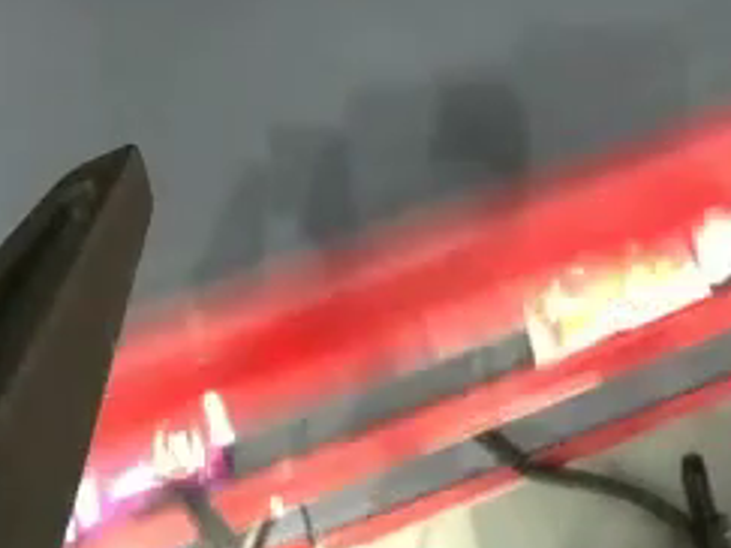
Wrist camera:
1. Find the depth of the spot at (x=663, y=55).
24.1 cm
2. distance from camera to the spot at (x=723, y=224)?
25.3 cm
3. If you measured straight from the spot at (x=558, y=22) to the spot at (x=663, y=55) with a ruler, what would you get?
2.8 cm
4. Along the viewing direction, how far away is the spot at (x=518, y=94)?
24.3 cm
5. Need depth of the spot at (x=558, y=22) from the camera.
24.7 cm
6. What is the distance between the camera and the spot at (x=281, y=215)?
24.2 cm
